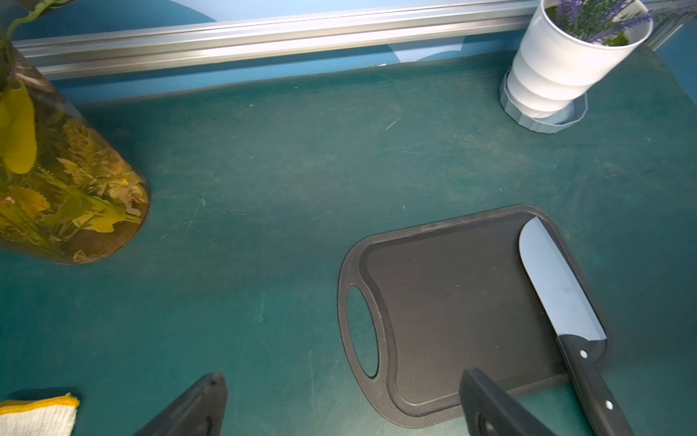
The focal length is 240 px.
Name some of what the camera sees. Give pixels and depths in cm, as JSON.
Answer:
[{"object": "knife", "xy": [555, 279], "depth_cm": 29.9}]

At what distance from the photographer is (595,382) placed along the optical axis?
0.258 meters

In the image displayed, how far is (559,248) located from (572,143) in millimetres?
171

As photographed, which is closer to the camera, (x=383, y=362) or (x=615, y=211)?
(x=383, y=362)

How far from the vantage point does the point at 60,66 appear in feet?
1.049

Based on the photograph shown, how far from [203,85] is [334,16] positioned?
22.2 cm

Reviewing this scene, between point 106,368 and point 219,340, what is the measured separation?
0.118 meters

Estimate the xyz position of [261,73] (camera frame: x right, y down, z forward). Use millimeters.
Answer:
(-131, -233, 388)

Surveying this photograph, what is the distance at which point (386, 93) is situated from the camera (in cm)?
39.2

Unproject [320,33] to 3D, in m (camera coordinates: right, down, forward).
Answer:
(-0.033, -0.259, 0.343)

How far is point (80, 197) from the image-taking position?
0.251 m

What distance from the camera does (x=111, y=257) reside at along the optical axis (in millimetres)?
296

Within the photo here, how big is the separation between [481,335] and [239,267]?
0.294 m

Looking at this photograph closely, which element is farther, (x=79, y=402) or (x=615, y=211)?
(x=615, y=211)

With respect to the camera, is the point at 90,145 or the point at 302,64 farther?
the point at 302,64

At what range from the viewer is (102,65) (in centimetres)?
32.6

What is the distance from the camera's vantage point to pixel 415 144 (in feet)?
1.189

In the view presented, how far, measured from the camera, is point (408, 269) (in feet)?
0.987
